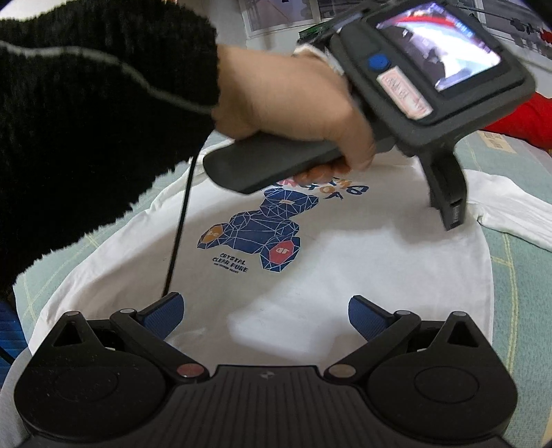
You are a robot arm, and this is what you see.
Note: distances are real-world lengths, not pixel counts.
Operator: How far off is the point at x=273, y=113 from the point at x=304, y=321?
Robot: 0.122 metres
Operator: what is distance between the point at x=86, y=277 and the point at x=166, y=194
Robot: 0.163 metres
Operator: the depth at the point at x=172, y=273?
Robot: 0.214 metres
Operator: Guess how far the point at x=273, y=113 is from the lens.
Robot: 0.099 metres
